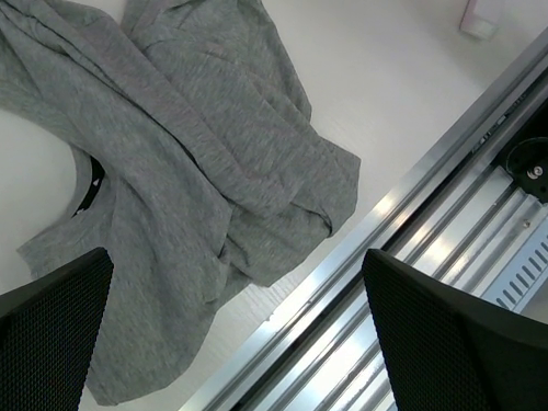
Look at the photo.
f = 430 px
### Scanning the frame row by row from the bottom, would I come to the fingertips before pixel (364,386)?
no

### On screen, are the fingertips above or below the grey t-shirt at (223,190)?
below

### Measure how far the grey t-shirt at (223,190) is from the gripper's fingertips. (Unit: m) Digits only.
0.168

